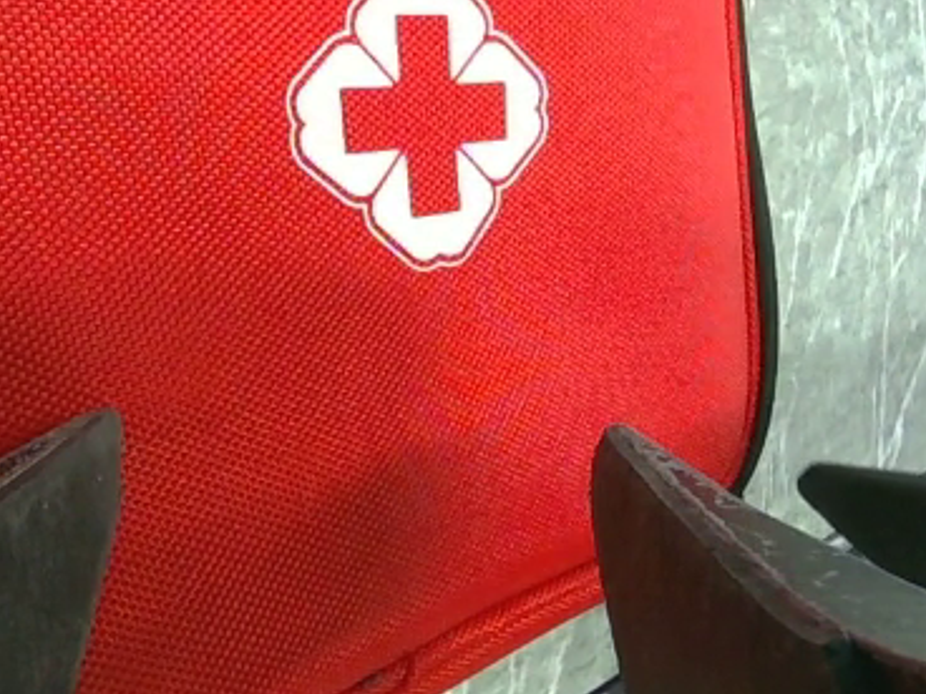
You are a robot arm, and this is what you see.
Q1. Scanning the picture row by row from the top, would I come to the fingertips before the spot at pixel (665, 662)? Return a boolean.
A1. true

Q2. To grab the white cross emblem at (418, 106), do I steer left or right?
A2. right

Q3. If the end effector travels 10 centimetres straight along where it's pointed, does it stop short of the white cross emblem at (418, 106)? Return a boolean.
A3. false

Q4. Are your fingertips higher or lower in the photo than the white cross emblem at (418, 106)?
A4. lower

